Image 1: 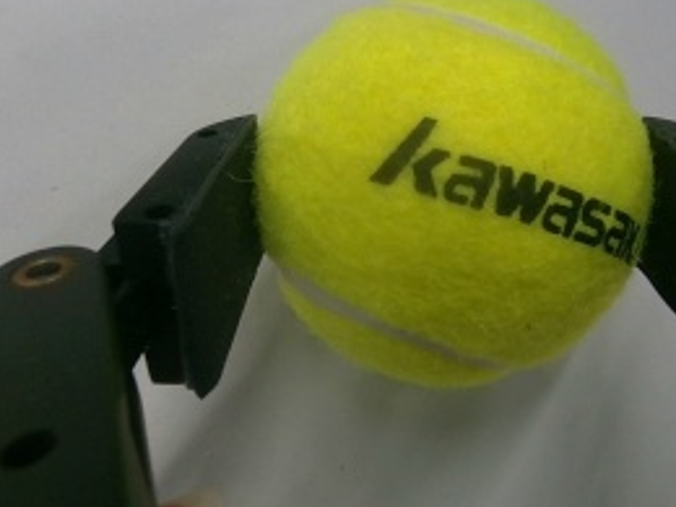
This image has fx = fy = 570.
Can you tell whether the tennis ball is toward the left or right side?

right

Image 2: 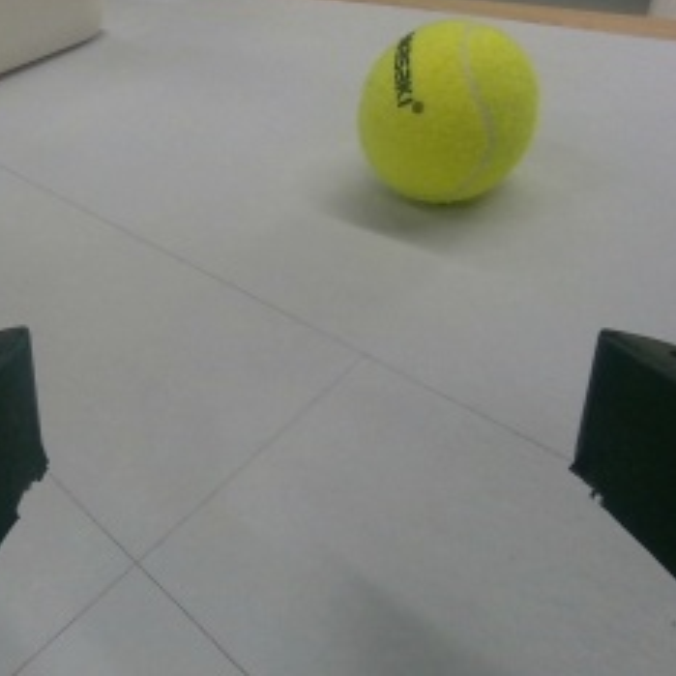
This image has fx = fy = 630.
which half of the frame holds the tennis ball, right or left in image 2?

right

